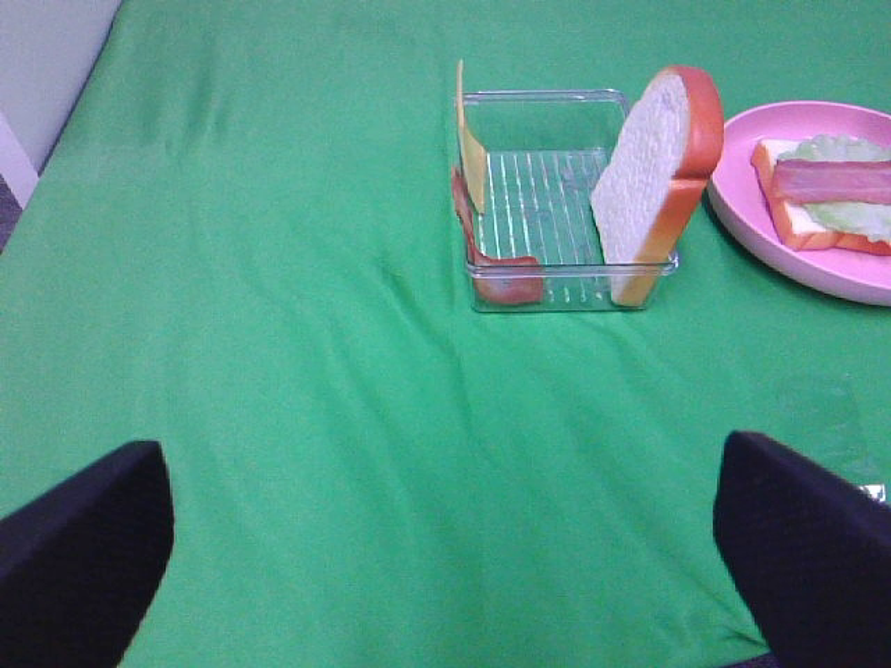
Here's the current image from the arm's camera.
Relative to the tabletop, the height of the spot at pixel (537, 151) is 0 in.
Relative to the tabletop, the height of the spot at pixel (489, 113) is 1 in.
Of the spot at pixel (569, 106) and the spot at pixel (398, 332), the spot at pixel (398, 332) is lower.
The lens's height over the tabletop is 14 in.
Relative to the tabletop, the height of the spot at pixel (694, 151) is 5 in.
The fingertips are 10 in off the tabletop.
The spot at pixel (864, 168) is 1 in above the tabletop.
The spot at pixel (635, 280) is 1 in above the tabletop.
